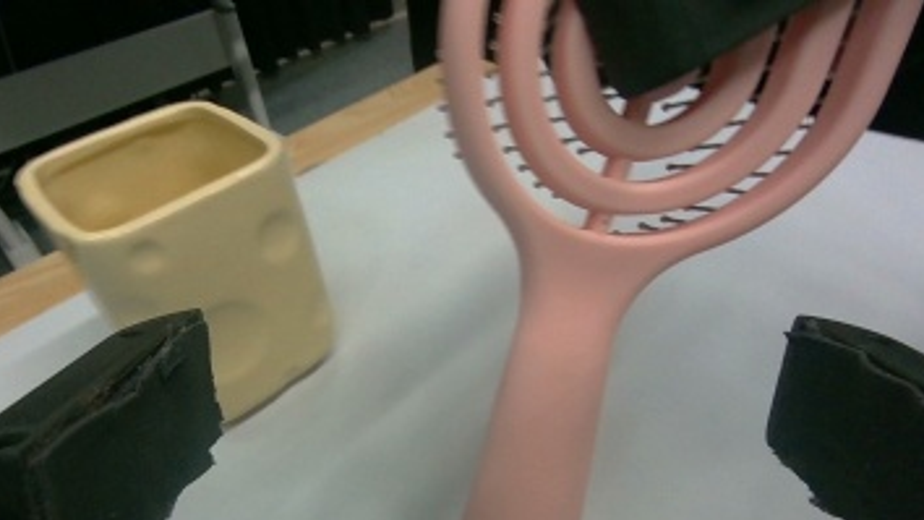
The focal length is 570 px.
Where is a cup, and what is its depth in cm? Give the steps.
Pixel: (178, 176)
Edges: (120, 124), (296, 377)
Apparent span = sqrt((296 - 120)**2 + (377 - 124)**2) = 308 px
Actual span ~ 13.1 cm
Depth = focal length * actual span / apparent span = 570 * 13.1 / 308 = 24.2 cm
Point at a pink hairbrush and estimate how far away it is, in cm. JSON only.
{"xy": [773, 113], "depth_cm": 8.9}
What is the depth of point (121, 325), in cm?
20.5
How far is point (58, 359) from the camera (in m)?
0.298
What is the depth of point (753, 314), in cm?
28.2
